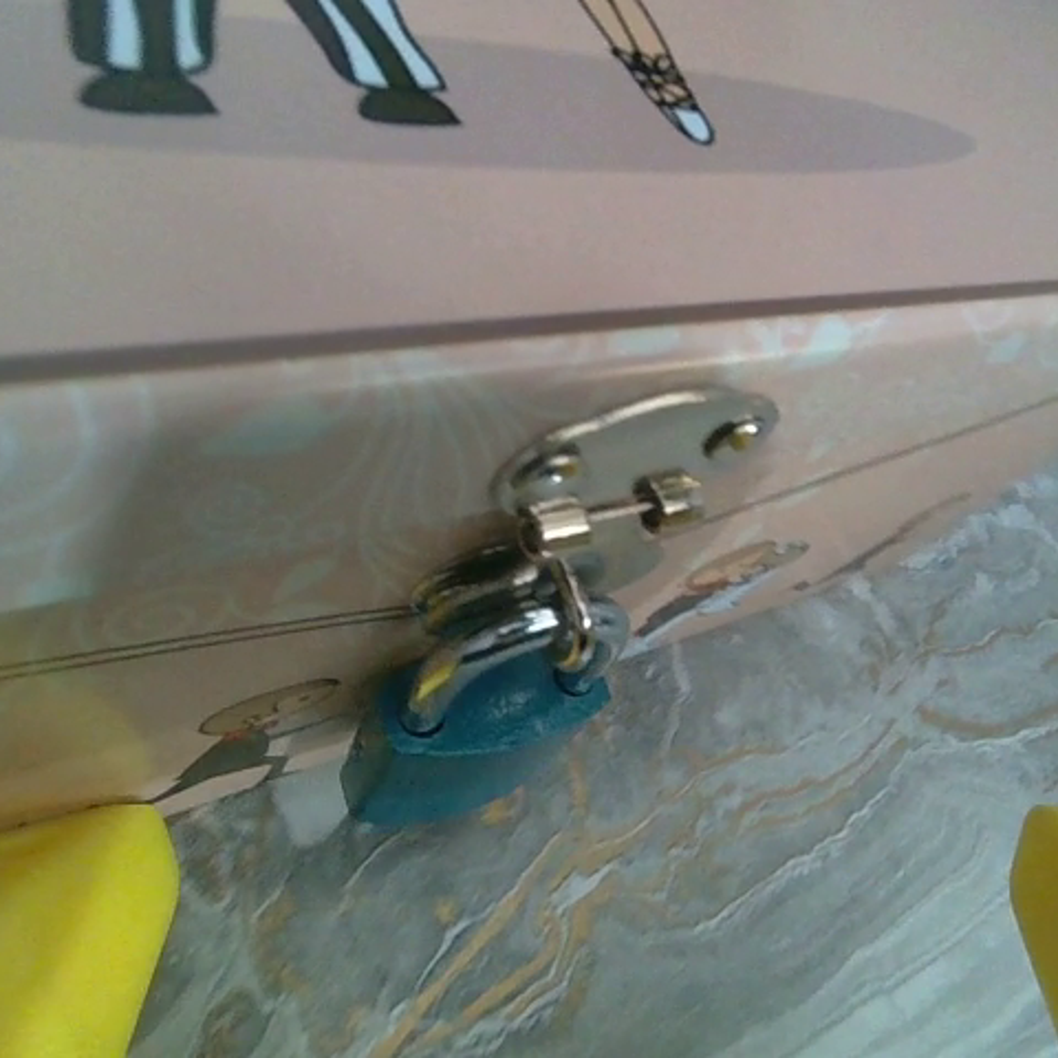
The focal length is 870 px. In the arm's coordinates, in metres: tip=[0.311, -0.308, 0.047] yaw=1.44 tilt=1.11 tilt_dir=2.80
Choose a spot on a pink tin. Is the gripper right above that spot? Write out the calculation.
Pink tin: at (523, 241)
Where the gripper would land: (508, 908)
Gap right in the picture: about -0.027 m
Gap up in the picture: about 0.022 m
Picture right, in the arm's axes = (cos(yaw), sin(yaw)) = (cos(1.44), sin(1.44)) = (0.130, 0.991)
Picture up, in the arm's axes = (-sin(yaw), cos(yaw)) = (-0.991, 0.130)
Move = gap right * picture right + gap up * picture up = -0.027 * (0.130, 0.991) + 0.022 * (-0.991, 0.130) = (-0.025, -0.024) m
Target = tip + move = (0.311, -0.308) + (-0.025, -0.024) = (0.286, -0.332) m
Length of the move = sqrt((-0.025)^2 + (-0.024)^2) = 0.035 m
Lined up (within 0.02 m)? 0.035 >= 0.02, so no
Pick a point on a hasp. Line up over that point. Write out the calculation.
Hasp: at (633, 455)
Where the gripper would land: (508, 908)
Gap right in the picture: about -0.014 m (measured parallel to the ground, though from here the point appears right of the landing spot)
Gap up in the picture: about 0.017 m
Picture right, in the arm's axes = (cos(yaw), sin(yaw)) = (cos(1.44), sin(1.44)) = (0.130, 0.991)
Picture up, in the arm's axes = (-sin(yaw), cos(yaw)) = (-0.991, 0.130)
Move = gap right * picture right + gap up * picture up = -0.014 * (0.130, 0.991) + 0.017 * (-0.991, 0.130) = (-0.019, -0.012) m
Target = tip + move = (0.311, -0.308) + (-0.019, -0.012) = (0.292, -0.320) m
Length of the move = sqrt((-0.019)^2 + (-0.012)^2) = 0.022 m
Lined up before moving (within 0.02 m)? 0.022 >= 0.02, so no
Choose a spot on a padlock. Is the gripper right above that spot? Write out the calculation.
Padlock: at (468, 741)
Where the gripper would land: (508, 908)
Gap right in the picture: about -0.016 m
Gap up in the picture: about 0.008 m
Picture right, in the arm's axes = (cos(yaw), sin(yaw)) = (cos(1.44), sin(1.44)) = (0.130, 0.991)
Picture up, in the arm's axes = (-sin(yaw), cos(yaw)) = (-0.991, 0.130)
Move = gap right * picture right + gap up * picture up = -0.016 * (0.130, 0.991) + 0.008 * (-0.991, 0.130) = (-0.010, -0.015) m
Target = tip + move = (0.311, -0.308) + (-0.010, -0.015) = (0.301, -0.323) m
Length of the move = sqrt((-0.010)^2 + (-0.015)^2) = 0.018 m
Lined up (within 0.02 m)? 0.018 < 0.02, so yes
